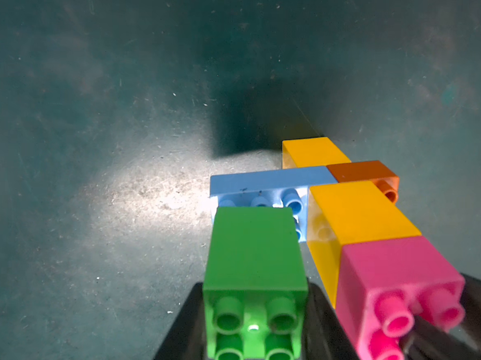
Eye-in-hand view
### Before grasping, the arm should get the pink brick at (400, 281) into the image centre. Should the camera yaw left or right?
Right.

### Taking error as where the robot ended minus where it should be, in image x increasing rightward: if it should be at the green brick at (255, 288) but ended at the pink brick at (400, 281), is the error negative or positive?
Positive.

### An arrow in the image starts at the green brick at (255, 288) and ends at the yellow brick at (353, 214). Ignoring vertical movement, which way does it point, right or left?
Right.

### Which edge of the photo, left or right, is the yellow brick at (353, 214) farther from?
Left.

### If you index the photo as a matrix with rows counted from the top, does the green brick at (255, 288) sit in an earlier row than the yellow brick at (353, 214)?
No.

